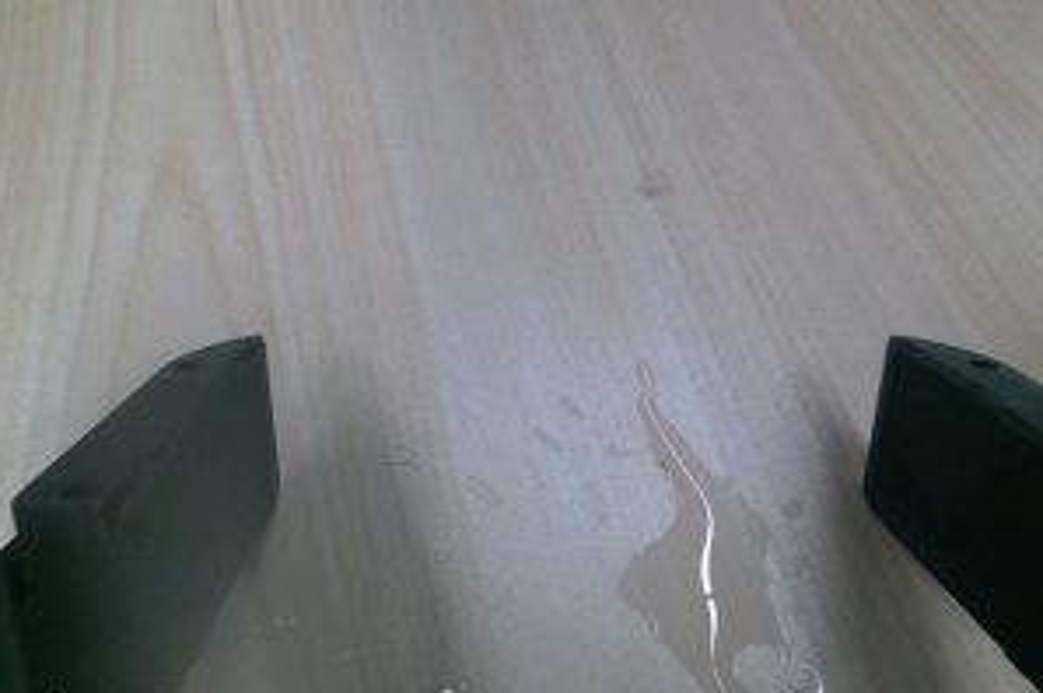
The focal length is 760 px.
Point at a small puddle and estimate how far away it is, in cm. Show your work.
Position in the image: (691, 586)
Opposite edges: (619, 595), (743, 503)
Apparent size = sqrt((743 - 619)**2 + (595 - 503)**2) = 154 px
Real size ~ 2.1 cm
Distance from the camera = focal length * real size / apparent size = 760 * 2.1 / 154 = 10.4 cm
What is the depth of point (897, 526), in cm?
8.8
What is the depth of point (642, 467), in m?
0.104
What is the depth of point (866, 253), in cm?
12.0
